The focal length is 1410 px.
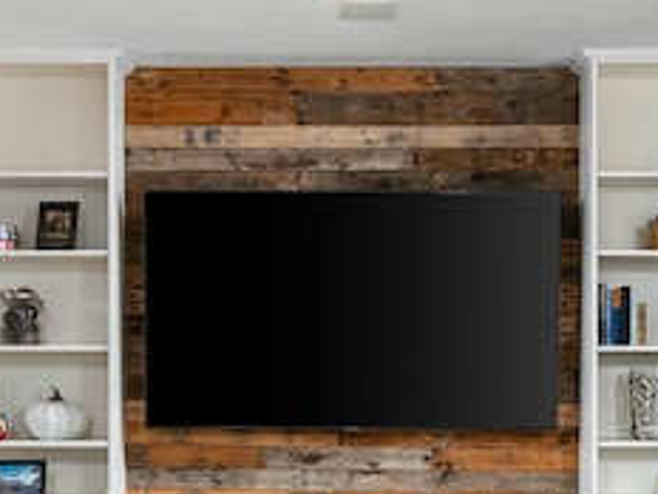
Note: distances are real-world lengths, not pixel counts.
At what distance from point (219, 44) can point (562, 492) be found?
2150mm

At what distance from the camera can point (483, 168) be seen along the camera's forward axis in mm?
5512

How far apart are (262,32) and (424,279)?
3.57 ft

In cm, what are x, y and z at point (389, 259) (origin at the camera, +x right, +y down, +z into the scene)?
(23, 5, 530)

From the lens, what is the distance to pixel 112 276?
527cm

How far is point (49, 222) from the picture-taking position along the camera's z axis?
543 cm

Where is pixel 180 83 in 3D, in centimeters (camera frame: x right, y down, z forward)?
(-58, -63, 555)

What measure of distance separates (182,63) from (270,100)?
36 centimetres

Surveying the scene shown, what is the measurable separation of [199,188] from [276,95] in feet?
1.54

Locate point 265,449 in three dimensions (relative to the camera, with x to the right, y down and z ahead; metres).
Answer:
(-0.25, 0.80, 5.48)

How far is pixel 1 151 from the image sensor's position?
5592 mm

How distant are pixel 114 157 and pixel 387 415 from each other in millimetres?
1410

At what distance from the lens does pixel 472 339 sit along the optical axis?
528 cm

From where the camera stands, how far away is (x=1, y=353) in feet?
17.5

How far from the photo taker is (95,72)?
554 centimetres

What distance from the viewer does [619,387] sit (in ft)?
17.8

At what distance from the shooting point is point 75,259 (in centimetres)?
549

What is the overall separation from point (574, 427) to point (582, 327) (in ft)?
1.30
